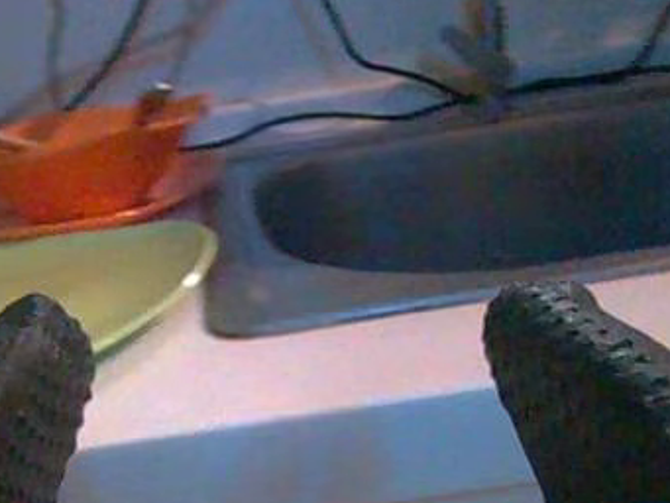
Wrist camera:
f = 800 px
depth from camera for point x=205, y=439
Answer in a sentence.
In this image, the depth of point x=205, y=439 is roughly 25.2 centimetres.
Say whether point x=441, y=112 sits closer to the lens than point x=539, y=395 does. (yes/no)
no
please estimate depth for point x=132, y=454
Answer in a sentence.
The camera sees point x=132, y=454 at a depth of 24.9 centimetres.
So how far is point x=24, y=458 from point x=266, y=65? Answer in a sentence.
A string stretched from point x=24, y=458 to point x=266, y=65 would measure 68.4 centimetres.
